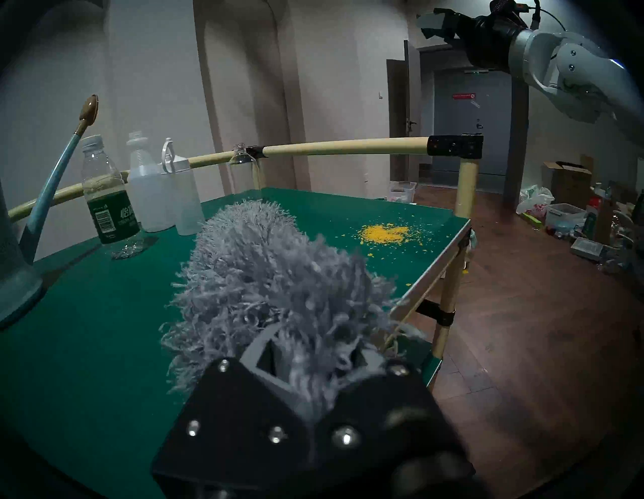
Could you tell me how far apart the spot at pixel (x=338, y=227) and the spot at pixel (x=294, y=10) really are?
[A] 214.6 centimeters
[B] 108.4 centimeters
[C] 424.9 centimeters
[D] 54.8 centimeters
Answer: [A] 214.6 centimeters
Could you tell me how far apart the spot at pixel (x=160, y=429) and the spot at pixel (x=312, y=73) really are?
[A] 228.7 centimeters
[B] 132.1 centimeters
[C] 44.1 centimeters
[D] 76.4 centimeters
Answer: [A] 228.7 centimeters
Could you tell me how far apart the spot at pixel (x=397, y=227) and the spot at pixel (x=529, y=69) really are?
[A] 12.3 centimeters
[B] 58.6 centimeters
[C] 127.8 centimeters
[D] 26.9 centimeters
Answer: [D] 26.9 centimeters
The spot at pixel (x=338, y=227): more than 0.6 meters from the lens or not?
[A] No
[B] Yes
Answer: [A] No
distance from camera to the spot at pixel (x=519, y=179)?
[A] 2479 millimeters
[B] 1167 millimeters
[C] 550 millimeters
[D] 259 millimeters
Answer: [A] 2479 millimeters
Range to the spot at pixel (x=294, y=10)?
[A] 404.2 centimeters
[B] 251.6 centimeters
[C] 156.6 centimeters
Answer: [C] 156.6 centimeters
